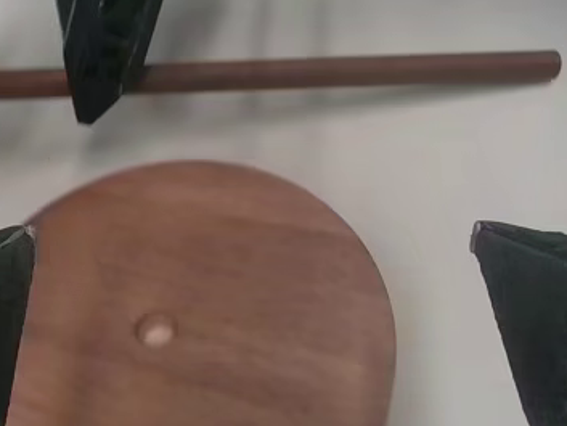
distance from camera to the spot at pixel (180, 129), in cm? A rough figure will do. 27
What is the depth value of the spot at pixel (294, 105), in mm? 272
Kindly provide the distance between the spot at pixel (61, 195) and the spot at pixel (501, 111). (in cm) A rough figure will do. 18
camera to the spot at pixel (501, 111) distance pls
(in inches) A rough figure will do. 10
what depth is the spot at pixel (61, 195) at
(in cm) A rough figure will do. 25
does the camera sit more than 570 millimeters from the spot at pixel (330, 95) No
